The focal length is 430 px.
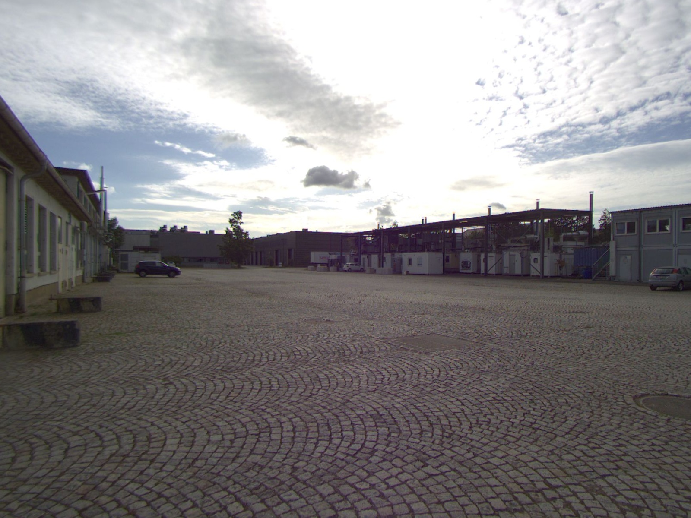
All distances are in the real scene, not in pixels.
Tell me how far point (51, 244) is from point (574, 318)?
63.7 ft

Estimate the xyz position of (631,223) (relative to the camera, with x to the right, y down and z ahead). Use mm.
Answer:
(25128, -3008, 36413)

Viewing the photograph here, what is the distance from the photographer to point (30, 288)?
45.2ft

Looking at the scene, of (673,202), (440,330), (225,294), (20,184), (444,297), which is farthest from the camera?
(673,202)

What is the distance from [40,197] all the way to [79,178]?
18.9 meters

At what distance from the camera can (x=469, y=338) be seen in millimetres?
7682

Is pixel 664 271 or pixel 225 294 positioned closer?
pixel 225 294

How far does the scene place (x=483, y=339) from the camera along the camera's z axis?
7.64 metres

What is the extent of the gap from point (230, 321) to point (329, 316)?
8.43 feet

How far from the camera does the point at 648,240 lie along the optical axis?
33110 millimetres

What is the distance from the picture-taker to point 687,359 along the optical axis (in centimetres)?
632

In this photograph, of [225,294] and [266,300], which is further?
[225,294]

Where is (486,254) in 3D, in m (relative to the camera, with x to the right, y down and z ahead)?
(17.56, -0.47, 52.21)

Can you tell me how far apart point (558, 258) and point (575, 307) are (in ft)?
118

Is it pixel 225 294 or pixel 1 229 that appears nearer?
pixel 1 229

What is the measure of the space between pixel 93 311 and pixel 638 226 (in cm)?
3796

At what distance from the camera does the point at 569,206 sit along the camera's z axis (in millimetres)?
44917

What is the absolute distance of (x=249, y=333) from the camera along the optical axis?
8243mm

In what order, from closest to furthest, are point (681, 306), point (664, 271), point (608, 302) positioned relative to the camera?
point (681, 306) → point (608, 302) → point (664, 271)

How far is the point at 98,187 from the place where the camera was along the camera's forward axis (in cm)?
3449

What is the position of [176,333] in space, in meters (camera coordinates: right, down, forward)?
(-3.28, 1.39, 8.45)

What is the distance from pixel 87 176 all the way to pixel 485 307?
31142 millimetres

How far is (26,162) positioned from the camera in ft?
38.9
